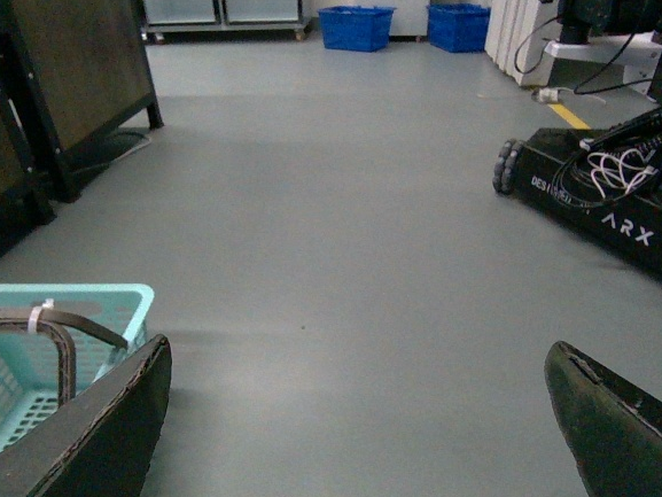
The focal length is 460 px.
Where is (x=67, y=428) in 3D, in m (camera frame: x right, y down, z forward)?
(-0.040, 0.028, 0.068)

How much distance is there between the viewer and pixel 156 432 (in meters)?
0.090

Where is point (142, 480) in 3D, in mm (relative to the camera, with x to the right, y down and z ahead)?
(-36, 45, 86)

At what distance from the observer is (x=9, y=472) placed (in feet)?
0.199

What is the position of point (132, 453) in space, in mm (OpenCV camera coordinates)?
(-36, 37, 81)

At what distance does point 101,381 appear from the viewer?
7.9 centimetres

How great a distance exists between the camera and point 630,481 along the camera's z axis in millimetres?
77

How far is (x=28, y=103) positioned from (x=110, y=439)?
1.396 m

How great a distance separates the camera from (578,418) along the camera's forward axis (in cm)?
8.8

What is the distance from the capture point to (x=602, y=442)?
8.3 centimetres

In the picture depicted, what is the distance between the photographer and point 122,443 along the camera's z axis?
7.7 cm

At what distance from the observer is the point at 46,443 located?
0.065m

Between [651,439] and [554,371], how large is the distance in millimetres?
25

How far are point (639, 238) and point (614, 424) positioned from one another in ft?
3.450

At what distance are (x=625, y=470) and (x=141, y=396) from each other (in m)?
0.086

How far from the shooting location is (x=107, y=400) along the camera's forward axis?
7.5 cm
